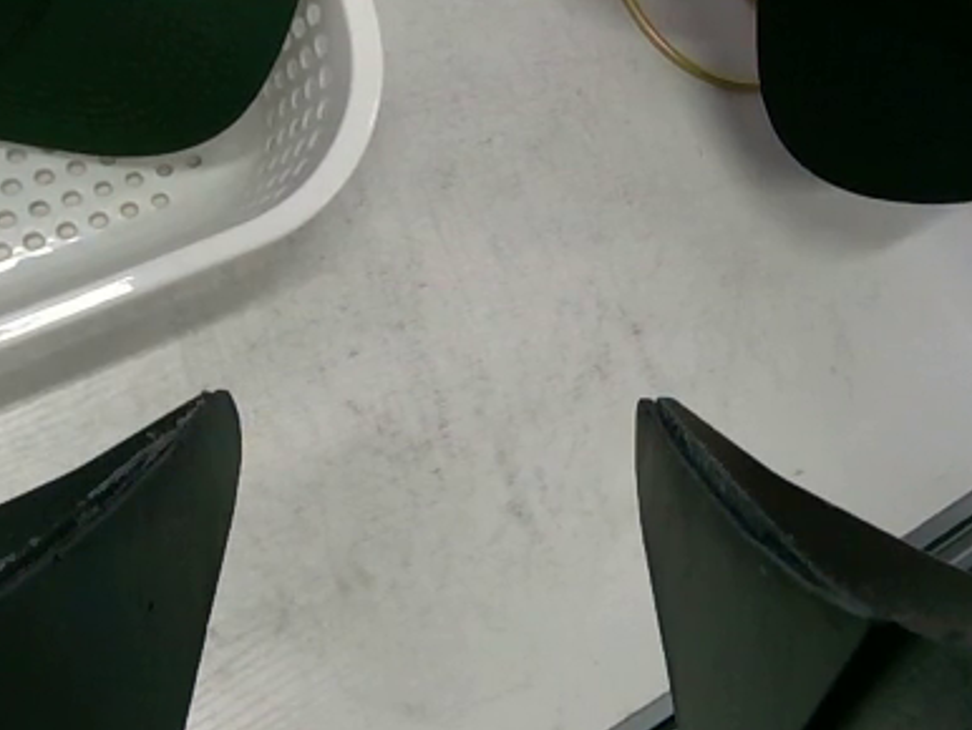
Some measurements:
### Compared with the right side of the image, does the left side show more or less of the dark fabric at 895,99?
less

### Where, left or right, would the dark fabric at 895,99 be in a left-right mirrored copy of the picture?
left

